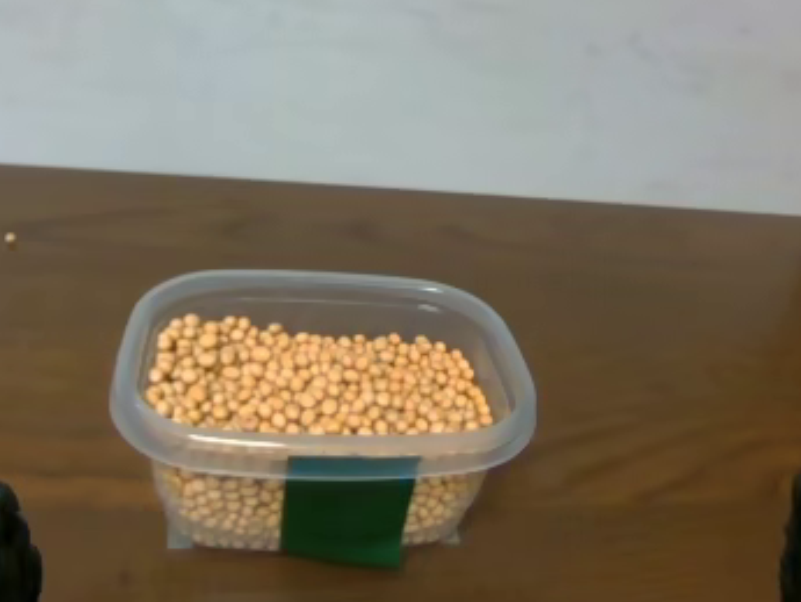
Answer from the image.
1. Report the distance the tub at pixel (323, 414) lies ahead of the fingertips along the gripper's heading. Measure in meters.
Something like 0.175 m.
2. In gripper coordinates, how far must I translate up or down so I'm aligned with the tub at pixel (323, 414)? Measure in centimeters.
It's 9.3 cm down.
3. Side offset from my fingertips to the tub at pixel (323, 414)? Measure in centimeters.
Looks like 2.8 cm to the left.
